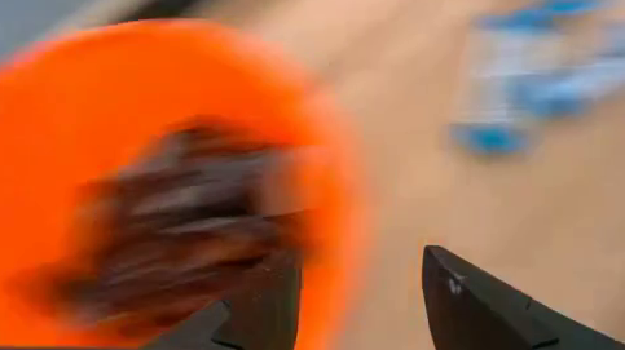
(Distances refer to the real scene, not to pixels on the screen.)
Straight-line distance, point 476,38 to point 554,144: 8.6 centimetres.
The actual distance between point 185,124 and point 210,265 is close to 6.7 centimetres.
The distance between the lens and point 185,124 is 19.4 centimetres.
